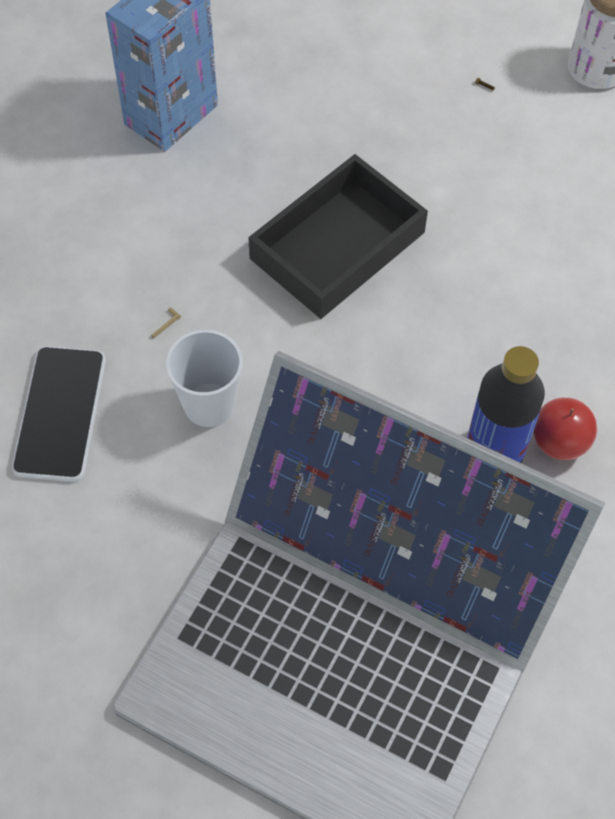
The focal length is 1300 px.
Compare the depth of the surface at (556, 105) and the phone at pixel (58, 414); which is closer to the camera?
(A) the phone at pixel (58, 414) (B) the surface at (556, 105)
A

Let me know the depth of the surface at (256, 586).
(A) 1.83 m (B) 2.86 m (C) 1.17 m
C

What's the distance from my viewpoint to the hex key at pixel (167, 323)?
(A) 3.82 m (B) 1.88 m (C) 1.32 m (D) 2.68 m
C

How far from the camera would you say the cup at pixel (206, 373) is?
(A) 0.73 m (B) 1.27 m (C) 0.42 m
B

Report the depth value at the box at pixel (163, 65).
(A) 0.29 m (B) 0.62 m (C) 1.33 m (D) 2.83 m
C

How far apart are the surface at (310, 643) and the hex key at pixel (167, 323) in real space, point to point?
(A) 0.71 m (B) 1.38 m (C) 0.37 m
C

